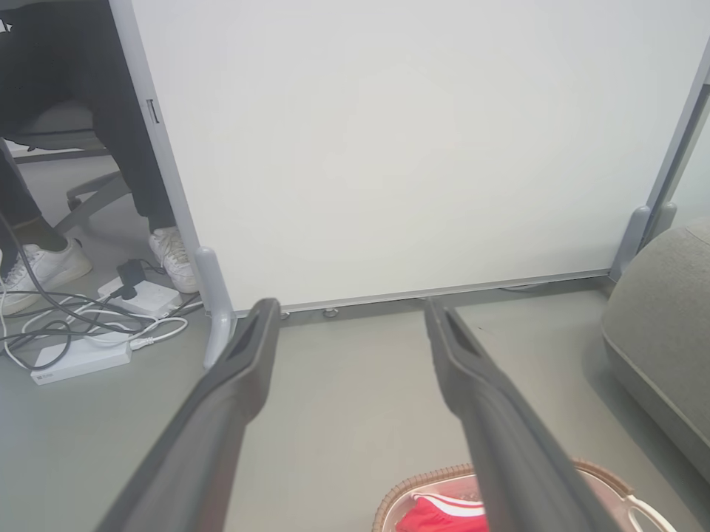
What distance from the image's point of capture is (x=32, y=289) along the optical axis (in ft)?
3.223

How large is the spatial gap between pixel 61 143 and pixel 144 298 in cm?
48.0

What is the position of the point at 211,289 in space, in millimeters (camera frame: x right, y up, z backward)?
(-296, -49, -745)

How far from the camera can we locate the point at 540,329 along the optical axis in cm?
82.5

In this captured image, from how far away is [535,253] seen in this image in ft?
2.716

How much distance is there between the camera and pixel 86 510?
520 mm

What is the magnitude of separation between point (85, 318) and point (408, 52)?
0.929m

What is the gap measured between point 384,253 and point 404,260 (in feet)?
0.172

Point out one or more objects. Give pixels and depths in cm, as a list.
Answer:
- clothing [436,513]: 37.2 cm
- basket [417,485]: 39.9 cm

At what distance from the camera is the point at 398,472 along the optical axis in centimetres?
56.0

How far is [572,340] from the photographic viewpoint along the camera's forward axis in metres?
0.792

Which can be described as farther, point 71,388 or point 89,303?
point 89,303

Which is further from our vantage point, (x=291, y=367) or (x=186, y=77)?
(x=291, y=367)

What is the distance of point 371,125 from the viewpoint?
62.6 cm

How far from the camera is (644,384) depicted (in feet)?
1.806

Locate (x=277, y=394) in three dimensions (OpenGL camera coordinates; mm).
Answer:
(-153, -256, -701)

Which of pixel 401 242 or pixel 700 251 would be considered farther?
pixel 401 242

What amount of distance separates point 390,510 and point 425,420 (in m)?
0.280
